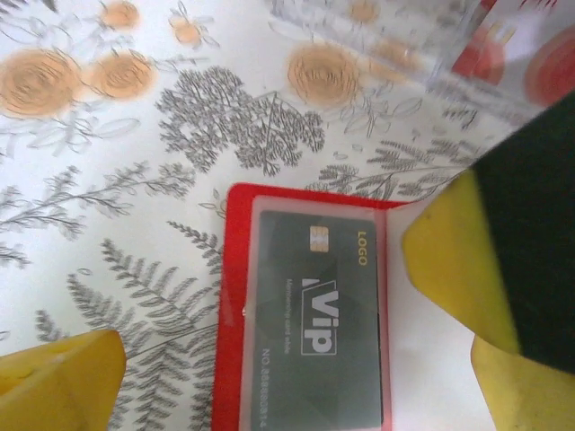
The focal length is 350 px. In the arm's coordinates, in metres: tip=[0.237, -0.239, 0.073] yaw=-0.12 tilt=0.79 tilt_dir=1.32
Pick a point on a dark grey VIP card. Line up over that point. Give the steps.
Dark grey VIP card: pixel (316, 382)
Spot straight below the gripper: (280, 341)
Offset right in the picture ≈ 0.015 m
Offset up in the picture ≈ -0.015 m
Picture right, in the arm's axes = (cos(yaw), sin(yaw)) = (cos(-0.12), sin(-0.12)) = (0.993, -0.120)
Picture up, in the arm's axes = (-sin(yaw), cos(yaw)) = (0.120, 0.993)
Move = offset right × picture right + offset up × picture up = 0.015 × (0.993, -0.120) + (-0.015) × (0.120, 0.993) = (0.013, -0.017) m
New position = tip + move = (0.237, -0.239) + (0.013, -0.017) = (0.250, -0.256) m
Length of the move = √(0.013² + (-0.017)²) = 0.021 m
Already lined up (within 0.02 m)? 0.021 ≥ 0.02, so no
